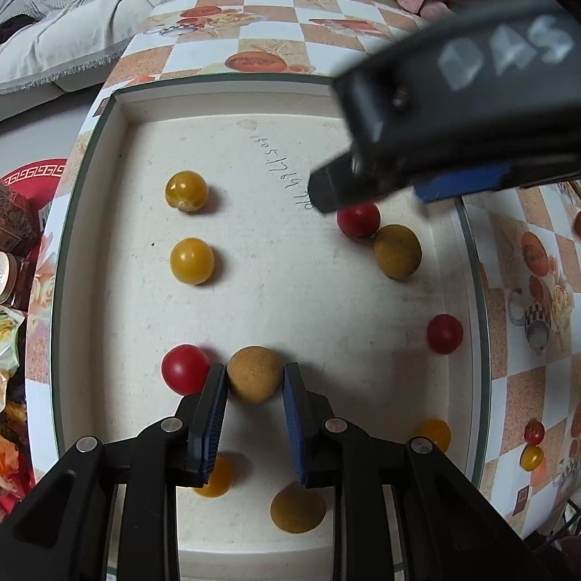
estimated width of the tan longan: 0.9 inches.
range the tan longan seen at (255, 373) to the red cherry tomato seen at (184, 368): 1.2 inches.
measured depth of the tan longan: 4.4 inches.
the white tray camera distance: 6.3 inches.
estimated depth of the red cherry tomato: 4.5 inches.
